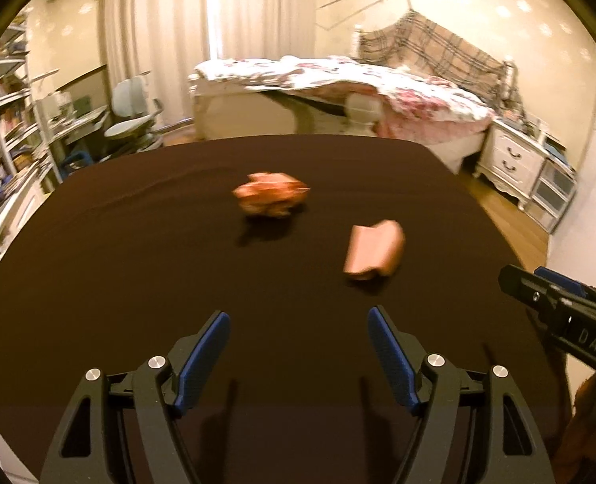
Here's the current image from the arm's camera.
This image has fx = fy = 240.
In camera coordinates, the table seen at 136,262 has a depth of one hundred eighty-seven millimetres.
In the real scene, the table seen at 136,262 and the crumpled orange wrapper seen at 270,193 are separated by one hundred thirty-eight millimetres, point to point.
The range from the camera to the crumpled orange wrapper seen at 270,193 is two hundred millimetres.
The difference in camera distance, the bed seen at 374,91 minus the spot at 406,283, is three hundred nine millimetres.
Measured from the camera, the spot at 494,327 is one hundred thirty-six millimetres away.
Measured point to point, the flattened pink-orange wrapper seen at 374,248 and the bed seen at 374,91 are four hundred ninety-two millimetres apart.
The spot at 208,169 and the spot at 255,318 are two hundred twenty-nine millimetres apart.
